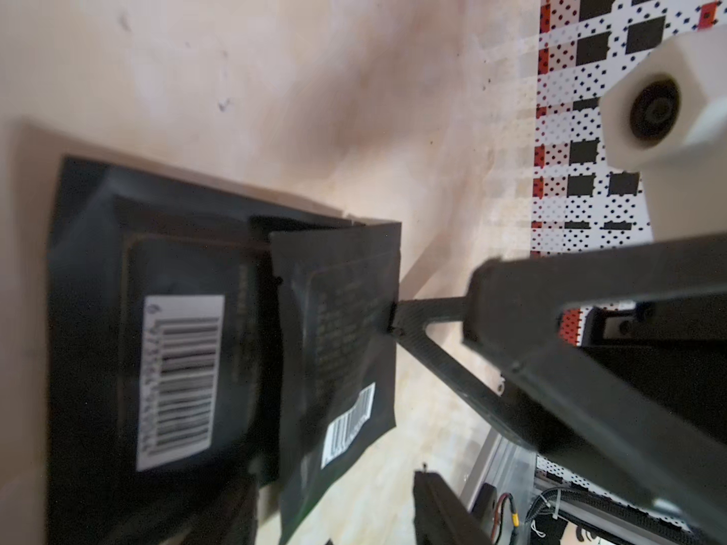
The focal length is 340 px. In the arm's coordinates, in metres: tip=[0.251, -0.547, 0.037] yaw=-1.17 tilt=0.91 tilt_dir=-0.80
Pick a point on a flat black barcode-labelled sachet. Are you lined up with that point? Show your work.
Flat black barcode-labelled sachet: pixel (337, 335)
Where the gripper would land if lowered straight down: (293, 467)
Error right in the picture ≈ 0.018 m
Error up in the picture ≈ 0.036 m
Picture right, in the arm's axes = (cos(yaw), sin(yaw)) = (cos(-1.17), sin(-1.17)) = (0.390, -0.921)
Picture up, in the arm's axes = (-sin(yaw), cos(yaw)) = (0.921, 0.390)
Move = error right × picture right + error up × picture up = 0.018 × (0.390, -0.921) + 0.036 × (0.921, 0.390) = (0.040, -0.003) m
Target = tip + move = (0.251, -0.547) + (0.040, -0.003) = (0.291, -0.550) m
Distance to move = √(0.040² + (-0.003)²) = 0.040 m
Lined up (within 0.02 m)? 0.040 ≥ 0.02, so no
